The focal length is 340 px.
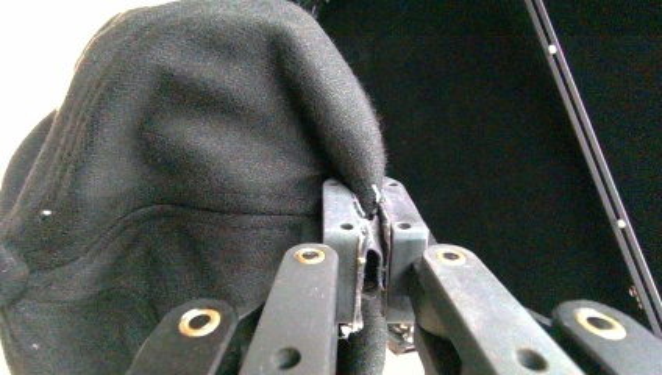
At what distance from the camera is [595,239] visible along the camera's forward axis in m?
0.977

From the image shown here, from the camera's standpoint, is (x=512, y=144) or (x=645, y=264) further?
(x=512, y=144)

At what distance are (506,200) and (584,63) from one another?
45.2 centimetres

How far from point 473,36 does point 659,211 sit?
29.14 inches

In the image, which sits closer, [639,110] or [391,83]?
[639,110]

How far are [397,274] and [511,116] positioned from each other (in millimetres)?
1189

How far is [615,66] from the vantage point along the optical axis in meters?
0.917

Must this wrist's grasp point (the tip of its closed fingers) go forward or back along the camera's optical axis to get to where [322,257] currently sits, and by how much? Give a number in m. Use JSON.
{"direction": "back", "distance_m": 0.040}

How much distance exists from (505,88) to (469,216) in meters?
0.445

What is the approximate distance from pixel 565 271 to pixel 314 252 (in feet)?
4.009

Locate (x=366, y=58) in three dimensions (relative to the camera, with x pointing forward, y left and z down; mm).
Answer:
(1418, -146, -541)

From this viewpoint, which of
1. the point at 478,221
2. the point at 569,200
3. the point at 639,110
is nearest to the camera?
the point at 639,110

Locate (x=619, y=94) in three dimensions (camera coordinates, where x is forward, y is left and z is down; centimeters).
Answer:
(91.6, -78.4, -25.4)

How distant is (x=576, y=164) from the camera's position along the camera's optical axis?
99.2 centimetres

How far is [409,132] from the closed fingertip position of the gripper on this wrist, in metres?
1.260

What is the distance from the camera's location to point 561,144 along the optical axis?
101.3 centimetres

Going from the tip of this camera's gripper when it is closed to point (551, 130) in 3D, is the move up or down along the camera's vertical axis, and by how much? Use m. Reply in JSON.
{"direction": "up", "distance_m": 0.182}

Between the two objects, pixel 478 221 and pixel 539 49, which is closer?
pixel 539 49

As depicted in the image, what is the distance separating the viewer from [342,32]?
1.484m

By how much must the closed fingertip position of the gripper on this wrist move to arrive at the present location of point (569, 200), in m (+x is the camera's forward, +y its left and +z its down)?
(0.898, -0.706, 0.032)

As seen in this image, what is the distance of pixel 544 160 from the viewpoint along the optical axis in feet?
3.429

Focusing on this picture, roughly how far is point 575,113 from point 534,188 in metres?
0.245

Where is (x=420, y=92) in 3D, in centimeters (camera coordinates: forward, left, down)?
(128.3, -33.9, -35.9)

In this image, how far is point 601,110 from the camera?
3.090 ft

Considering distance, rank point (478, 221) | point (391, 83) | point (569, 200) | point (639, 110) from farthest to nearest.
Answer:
point (391, 83) → point (478, 221) → point (569, 200) → point (639, 110)

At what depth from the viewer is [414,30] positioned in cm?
128.5

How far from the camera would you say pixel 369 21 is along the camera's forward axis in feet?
4.593
